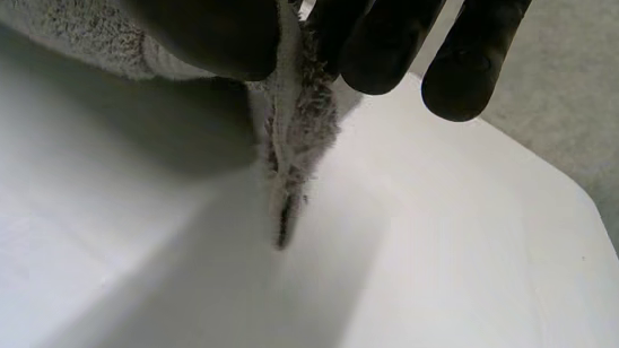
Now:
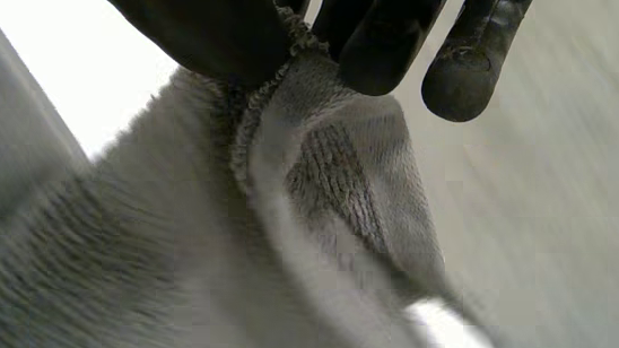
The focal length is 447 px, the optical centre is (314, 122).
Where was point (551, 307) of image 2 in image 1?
[604, 119]
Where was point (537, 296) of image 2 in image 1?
[587, 115]
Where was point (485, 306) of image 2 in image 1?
[545, 145]
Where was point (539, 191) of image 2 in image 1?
[551, 20]
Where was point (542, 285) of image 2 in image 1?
[588, 103]
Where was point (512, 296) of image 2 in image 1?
[565, 125]
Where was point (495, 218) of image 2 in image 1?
[522, 63]
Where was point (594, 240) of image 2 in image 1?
[618, 41]
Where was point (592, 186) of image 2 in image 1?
out of view
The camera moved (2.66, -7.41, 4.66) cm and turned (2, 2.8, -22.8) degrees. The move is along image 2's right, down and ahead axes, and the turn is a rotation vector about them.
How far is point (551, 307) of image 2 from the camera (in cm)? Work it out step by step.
Same point in image 1: (604, 119)
Lens distortion: small
Corrected for the turn = (604, 119) rotated by (-2, -2.8, 22.8) degrees = (552, 240)
Disparity in y = 240 − 307 = -67 px
Pixels from centre = 240 − 122 = 118 px
Depth = (focal length × move down − pixels from centre × move ahead) / disparity = (447 × (-7.41) − 118 × 4.66) / (-67) = (-3312.27 − 549.88) / (-67) = -3862.15 / (-67) = 57.6 cm
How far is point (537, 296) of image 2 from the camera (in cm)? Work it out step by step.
Same point in image 1: (587, 115)
Lens distortion: small
Corrected for the turn = (587, 115) rotated by (-2, -2.8, 22.8) degrees = (538, 230)
Disparity in y = 230 − 296 = -66 px
Pixels from centre = 230 − 122 = 108 px
Depth = (focal length × move down − pixels from centre × move ahead) / disparity = (447 × (-7.41) − 108 × 4.66) / (-66) = (-3312.27 − 503.28) / (-66) = -3815.55 / (-66) = 57.8 cm
